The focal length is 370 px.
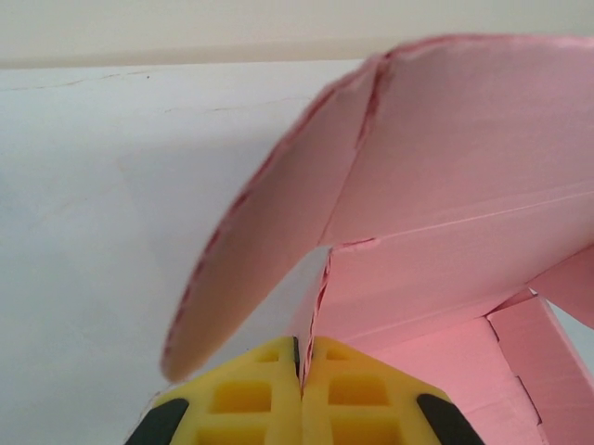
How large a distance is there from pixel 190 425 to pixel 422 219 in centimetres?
7.2

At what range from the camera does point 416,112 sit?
0.06 m

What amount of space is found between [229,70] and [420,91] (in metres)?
0.33

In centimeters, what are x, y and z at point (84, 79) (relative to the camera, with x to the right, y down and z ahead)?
(-18.8, -12.6, 32.0)

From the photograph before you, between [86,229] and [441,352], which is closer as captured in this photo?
[441,352]

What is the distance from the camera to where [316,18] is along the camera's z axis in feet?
1.17

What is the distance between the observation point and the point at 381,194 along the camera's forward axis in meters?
0.08

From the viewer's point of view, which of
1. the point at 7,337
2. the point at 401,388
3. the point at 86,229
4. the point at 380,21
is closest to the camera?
the point at 401,388

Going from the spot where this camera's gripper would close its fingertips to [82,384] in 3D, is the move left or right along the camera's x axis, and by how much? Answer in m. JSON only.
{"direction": "left", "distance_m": 0.113}

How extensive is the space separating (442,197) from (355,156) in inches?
1.41

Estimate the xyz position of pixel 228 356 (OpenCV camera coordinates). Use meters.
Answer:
(-0.039, 0.076, 0.204)

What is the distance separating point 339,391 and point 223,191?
21.6 cm

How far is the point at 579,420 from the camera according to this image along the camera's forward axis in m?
0.19

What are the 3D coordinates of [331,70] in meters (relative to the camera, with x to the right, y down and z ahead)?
(0.035, -0.155, 0.373)

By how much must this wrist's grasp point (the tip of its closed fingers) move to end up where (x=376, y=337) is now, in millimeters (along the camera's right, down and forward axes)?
(38, 24, 91)

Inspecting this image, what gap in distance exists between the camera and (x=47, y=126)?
285 millimetres

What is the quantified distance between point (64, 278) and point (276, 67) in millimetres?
267

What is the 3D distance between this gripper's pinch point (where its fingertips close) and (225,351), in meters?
0.13

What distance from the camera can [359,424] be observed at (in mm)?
58

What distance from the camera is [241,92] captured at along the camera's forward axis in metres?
0.34

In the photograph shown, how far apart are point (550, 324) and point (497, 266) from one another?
3.19 inches

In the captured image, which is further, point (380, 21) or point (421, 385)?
point (380, 21)

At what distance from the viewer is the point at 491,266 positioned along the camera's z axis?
0.15 meters

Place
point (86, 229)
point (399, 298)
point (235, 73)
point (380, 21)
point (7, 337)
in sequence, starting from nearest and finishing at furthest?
point (399, 298), point (7, 337), point (86, 229), point (235, 73), point (380, 21)

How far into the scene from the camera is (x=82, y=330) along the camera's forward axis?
202mm

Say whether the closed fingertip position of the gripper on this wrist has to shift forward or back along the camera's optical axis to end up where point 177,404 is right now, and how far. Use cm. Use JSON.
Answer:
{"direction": "back", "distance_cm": 3.2}
